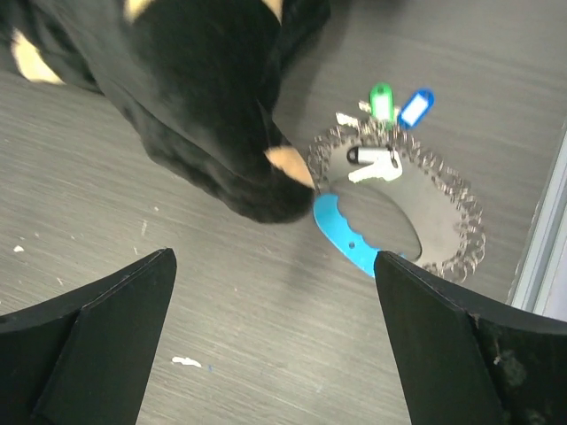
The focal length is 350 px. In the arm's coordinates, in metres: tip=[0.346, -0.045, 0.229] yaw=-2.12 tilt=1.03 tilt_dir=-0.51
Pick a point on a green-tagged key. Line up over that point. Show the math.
Green-tagged key: pixel (381, 95)
Going straight down, the gripper lands at: (291, 264)
Gap right in the image ≈ 0.098 m
Gap up in the image ≈ 0.176 m
Image right, in the arm's axes = (cos(yaw), sin(yaw)) = (cos(-2.12), sin(-2.12)) = (-0.522, -0.853)
Image up, in the arm's axes = (-sin(yaw), cos(yaw)) = (0.853, -0.522)
Move = gap right × image right + gap up × image up = 0.098 × (-0.522, -0.853) + 0.176 × (0.853, -0.522) = (0.099, -0.175) m
Goal = tip + move = (0.346, -0.045) + (0.099, -0.175) = (0.445, -0.220) m
Distance to move = √(0.099² + (-0.175)²) = 0.201 m
Already lined up (within 0.02 m)? 0.201 ≥ 0.02, so no
